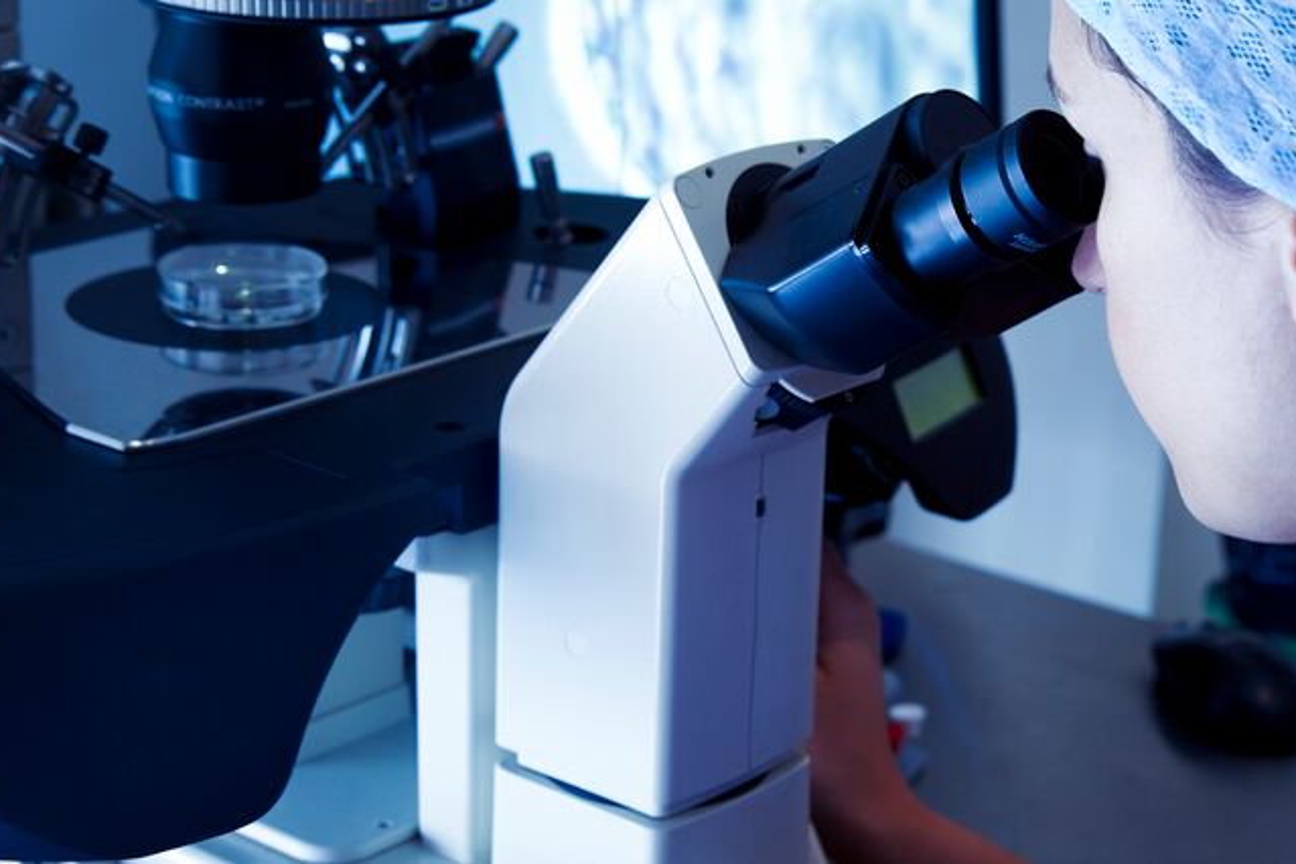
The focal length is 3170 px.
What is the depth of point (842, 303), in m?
0.988
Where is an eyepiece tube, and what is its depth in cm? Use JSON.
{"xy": [998, 201], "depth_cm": 95.6}
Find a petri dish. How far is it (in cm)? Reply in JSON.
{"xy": [242, 286], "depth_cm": 120.4}
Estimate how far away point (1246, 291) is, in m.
0.974
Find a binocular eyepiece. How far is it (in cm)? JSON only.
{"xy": [913, 232], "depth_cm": 97.8}
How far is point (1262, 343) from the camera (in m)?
0.981
